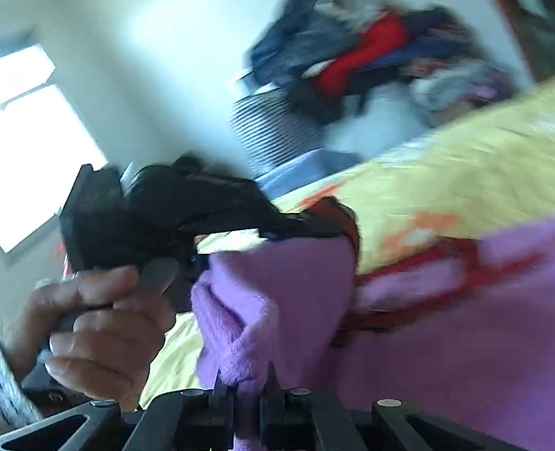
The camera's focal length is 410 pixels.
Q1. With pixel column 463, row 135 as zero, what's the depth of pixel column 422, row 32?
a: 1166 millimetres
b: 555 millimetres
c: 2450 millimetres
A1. a

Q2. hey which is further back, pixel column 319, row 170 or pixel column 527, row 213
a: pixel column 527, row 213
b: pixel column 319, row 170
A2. b

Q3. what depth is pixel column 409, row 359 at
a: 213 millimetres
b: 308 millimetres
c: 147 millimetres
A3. b

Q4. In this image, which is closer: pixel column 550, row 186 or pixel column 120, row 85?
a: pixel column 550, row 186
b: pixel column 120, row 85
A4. a

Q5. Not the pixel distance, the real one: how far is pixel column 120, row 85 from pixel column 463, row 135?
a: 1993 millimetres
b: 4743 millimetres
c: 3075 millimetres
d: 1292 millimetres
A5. c

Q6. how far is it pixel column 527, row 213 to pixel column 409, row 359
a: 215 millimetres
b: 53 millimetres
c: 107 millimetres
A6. a

